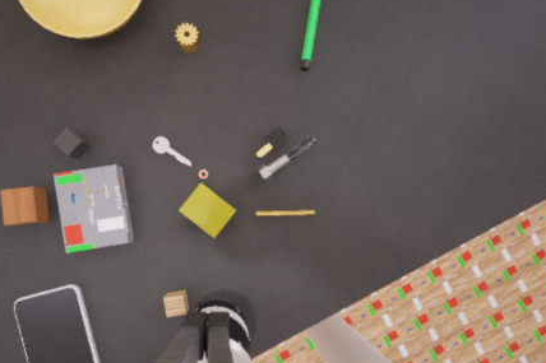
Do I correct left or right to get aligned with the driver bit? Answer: right
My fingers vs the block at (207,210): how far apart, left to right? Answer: 2.1 centimeters to the left
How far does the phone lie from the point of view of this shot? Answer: about 32.8 centimeters
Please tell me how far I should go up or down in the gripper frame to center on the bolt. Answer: 11.3 centimeters up
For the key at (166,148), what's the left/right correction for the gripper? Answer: 7.2 centimeters to the left
